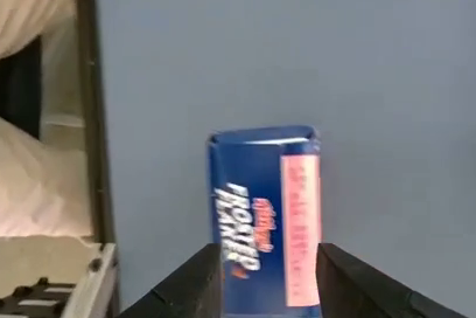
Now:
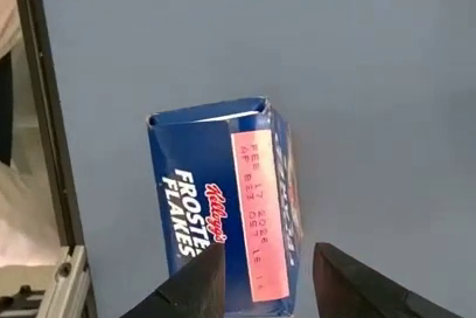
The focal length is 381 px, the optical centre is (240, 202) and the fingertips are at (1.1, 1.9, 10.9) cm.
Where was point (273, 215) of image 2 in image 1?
[314, 231]
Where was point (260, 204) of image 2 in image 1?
[303, 220]
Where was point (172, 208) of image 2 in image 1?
[221, 217]
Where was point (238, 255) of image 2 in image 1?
[279, 263]
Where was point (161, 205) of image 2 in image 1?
[211, 213]
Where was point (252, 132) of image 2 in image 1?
[302, 156]
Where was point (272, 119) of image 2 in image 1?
[317, 146]
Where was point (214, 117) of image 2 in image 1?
[268, 140]
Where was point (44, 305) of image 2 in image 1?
[74, 297]
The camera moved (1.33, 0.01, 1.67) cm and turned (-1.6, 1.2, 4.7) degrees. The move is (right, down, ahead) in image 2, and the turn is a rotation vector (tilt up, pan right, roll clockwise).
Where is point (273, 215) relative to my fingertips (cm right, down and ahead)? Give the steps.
Match in image 1: (314, 231)
Lens distortion: small
With the camera's turn undone = (314, 231) rotated by (1.6, -1.2, -4.7) degrees = (307, 214)
Disparity in x = 307 - 273 = 34 px
Pixels from centre = 307 - 240 = 67 px
Depth = (focal length * move right - pixels from centre * move ahead) / disparity = (381 * 1.33 - 67 * 1.67) / 34 = (506.73 - 111.89) / 34 = 394.84 / 34 = 11.6 cm
Right of the camera = (x - centre x) * depth / focal length = (273 - 240) * 11.6 / 381 = 1.0 cm
Down from the camera = (y - centre y) * depth / focal length = (215 - 202) * 11.6 / 381 = 0.4 cm
Offset = (right, down, depth) - fingertips = (1.0, 0.4, 11.6) - (1.1, 1.9, 10.9) = (-0.1, -1.5, 0.7) cm
Would closing now pinch that exact spot? maybe
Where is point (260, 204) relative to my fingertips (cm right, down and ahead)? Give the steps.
Match in image 1: (303, 220)
Lens distortion: small
With the camera's turn undone = (303, 220) rotated by (1.6, -1.2, -4.7) degrees = (296, 204)
Disparity in x = 296 - 260 = 36 px
Pixels from centre = 296 - 240 = 56 px
Depth = (focal length * move right - pixels from centre * move ahead) / disparity = (381 * 1.33 - 56 * 1.67) / 36 = (506.73 - 93.52) / 36 = 413.21 / 36 = 11.5 cm
Right of the camera = (x - centre x) * depth / focal length = (260 - 240) * 11.5 / 381 = 0.6 cm
Down from the camera = (y - centre y) * depth / focal length = (204 - 202) * 11.5 / 381 = 0.1 cm
Offset = (right, down, depth) - fingertips = (0.6, 0.1, 11.5) - (1.1, 1.9, 10.9) = (-0.5, -1.8, 0.6) cm
Would closing now pinch that exact spot? maybe
